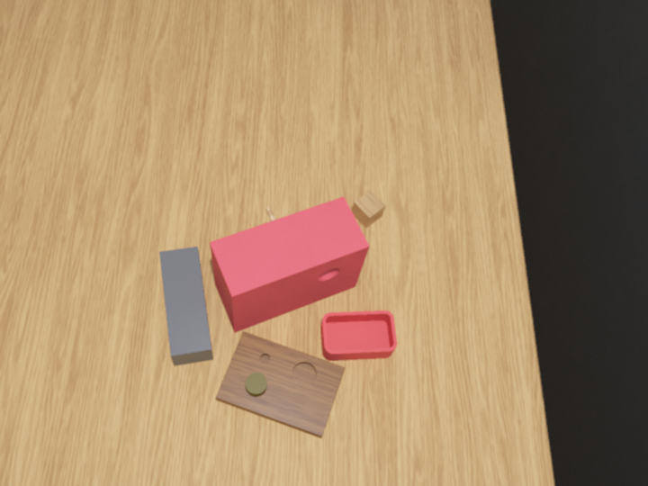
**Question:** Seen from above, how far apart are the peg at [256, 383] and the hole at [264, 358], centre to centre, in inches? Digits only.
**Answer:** 1.1

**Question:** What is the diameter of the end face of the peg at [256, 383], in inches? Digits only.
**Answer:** 0.8

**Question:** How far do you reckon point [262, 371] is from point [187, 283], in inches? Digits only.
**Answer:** 4.5

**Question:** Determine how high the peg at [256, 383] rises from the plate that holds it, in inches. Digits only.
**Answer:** 0.4

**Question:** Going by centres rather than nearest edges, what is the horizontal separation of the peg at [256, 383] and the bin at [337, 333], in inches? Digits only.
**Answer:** 4.5

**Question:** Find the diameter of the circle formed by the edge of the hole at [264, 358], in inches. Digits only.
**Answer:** 0.4

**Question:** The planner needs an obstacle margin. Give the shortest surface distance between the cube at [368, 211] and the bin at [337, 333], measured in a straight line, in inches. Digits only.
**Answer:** 4.2

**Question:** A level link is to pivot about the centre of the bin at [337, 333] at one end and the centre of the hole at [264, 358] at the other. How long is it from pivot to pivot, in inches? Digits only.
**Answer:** 3.8

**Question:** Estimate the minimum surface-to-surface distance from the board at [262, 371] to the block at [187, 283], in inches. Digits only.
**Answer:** 0.7

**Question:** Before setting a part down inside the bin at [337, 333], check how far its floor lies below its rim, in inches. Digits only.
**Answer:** 0.8

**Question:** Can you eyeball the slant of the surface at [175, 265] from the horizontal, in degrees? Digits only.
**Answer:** 0

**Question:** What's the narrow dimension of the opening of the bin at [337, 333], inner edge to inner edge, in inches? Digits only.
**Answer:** 1.4

